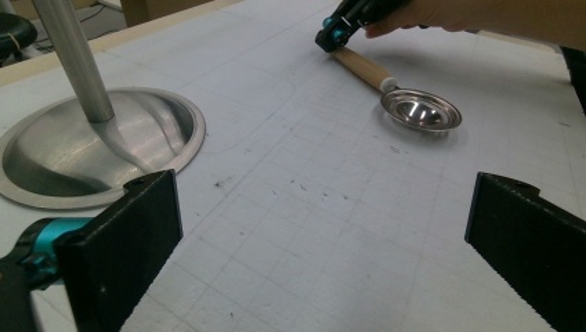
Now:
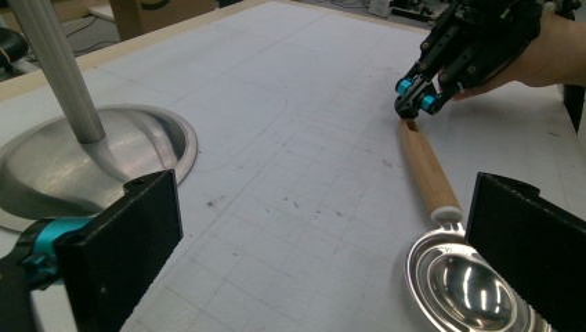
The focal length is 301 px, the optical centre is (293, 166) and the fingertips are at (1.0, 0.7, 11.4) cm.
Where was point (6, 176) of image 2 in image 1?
[17, 154]
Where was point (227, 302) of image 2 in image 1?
[234, 278]
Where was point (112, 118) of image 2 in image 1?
[121, 99]
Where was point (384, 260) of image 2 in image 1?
[390, 243]
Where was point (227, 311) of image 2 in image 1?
[234, 287]
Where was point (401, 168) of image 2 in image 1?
[408, 154]
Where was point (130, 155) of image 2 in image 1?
[139, 136]
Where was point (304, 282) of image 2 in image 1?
[310, 262]
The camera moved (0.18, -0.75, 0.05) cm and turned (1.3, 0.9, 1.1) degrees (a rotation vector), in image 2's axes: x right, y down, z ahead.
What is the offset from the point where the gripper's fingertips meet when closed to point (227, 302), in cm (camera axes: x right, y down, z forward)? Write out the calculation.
In image 1: (234, 278)
Lens distortion: small
With the camera's turn undone = (234, 278) rotated by (-1.3, -0.9, -1.1) degrees = (231, 287)
Shift in y = 287 − 302 = -15 px
Pixels from centre = 287 − 166 = 121 px
Depth = (focal length × move down − pixels from centre × move ahead) ÷ shift = (301 × (-0.75) − 121 × 0.05) ÷ (-15) = (-225.75 − 6.05) ÷ (-15) = -231.8 ÷ (-15) = 15.5 cm
Right of the camera = (x − centre x) × depth ÷ focal length = (227 − 293) × 15.5 ÷ 301 = -3.4 cm
Down from the camera = (y − centre y) × depth ÷ focal length = (302 − 166) × 15.5 ÷ 301 = 7.0 cm
From the fingertips = (right, down, depth) − fingertips = (-3.4, 7.0, 15.5) − (1.0, 0.7, 11.4) = (-4.4, 6.3, 4.1) cm
Between the fingers? no
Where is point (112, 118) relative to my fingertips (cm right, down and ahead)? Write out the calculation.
In image 1: (121, 99)
Lens distortion: small
With the camera's turn undone = (121, 99) rotated by (-1.3, -0.9, -1.1) degrees = (114, 109)
Shift in y = 109 − 118 = -9 px, too small to triangulate
Depth ≈ 25.7 cm
Right of the camera = (x − centre x) × depth ÷ focal length = (112 − 293) × 25.7 ÷ 301 = -15.5 cm
Down from the camera = (y − centre y) × depth ÷ focal length = (118 − 166) × 25.7 ÷ 301 = -4.1 cm
From the fingertips = (right, down, depth) − fingertips = (-15.5, -4.1, 25.7) − (1.0, 0.7, 11.4) = (-16.5, -4.8, 14.3) cm
Between the fingers? no
